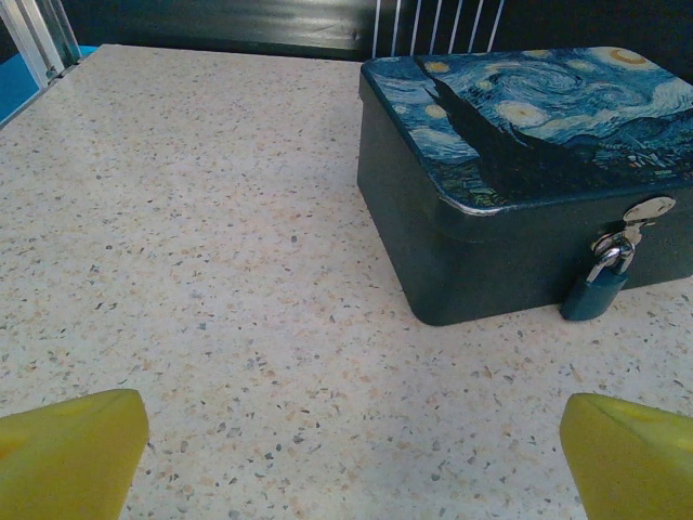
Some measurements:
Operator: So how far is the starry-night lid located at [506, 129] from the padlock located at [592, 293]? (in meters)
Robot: 0.085
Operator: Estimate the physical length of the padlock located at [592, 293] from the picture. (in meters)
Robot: 0.046
